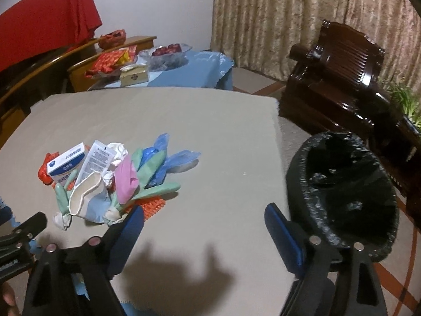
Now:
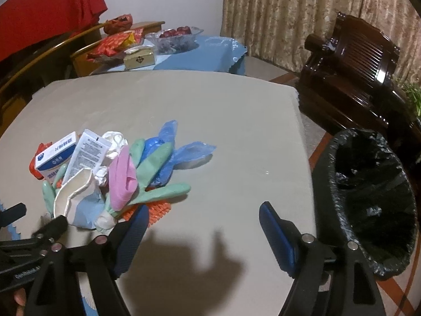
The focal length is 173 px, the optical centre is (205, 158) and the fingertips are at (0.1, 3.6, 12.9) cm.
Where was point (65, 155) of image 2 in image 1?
[75, 162]
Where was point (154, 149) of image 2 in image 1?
[151, 156]
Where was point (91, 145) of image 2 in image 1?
[100, 153]
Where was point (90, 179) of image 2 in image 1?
[100, 180]
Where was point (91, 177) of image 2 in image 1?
[100, 178]
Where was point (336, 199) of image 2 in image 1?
[306, 193]
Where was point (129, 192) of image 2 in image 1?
[132, 189]
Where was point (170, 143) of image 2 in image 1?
[164, 151]
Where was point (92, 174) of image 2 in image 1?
[101, 177]
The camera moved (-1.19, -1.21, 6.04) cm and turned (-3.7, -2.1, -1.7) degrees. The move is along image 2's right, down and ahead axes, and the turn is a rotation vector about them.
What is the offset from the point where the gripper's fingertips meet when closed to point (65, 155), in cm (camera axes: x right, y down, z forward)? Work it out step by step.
In image 1: (75, 162)
Lens distortion: too large to triangulate
Depth ≈ 22.6 cm
Right of the camera ≈ -24.2 cm
Down from the camera ≈ -0.5 cm
Offset = (right, down, depth) - fingertips = (-24.2, -0.5, 22.6) - (0.1, 3.6, 12.9) = (-24.3, -4.1, 9.7) cm
Would closing now pinch that exact spot? no
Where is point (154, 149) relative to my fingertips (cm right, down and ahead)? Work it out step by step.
In image 1: (151, 156)
Lens distortion: small
Corrected for the turn = (151, 156) rotated by (3.7, 2.1, 1.7) degrees = (158, 143)
Shift in y = 143 - 149 = -6 px, too small to triangulate
Depth ≈ 24.4 cm
Right of the camera = (x - centre x) × depth / focal length = (154 - 205) × 24.4 / 173 = -7.2 cm
Down from the camera = (y - centre y) × depth / focal length = (149 - 158) × 24.4 / 173 = -1.3 cm
Offset = (right, down, depth) - fingertips = (-7.2, -1.3, 24.4) - (0.1, 3.6, 12.9) = (-7.3, -4.9, 11.5) cm
Would closing now pinch that exact spot? no
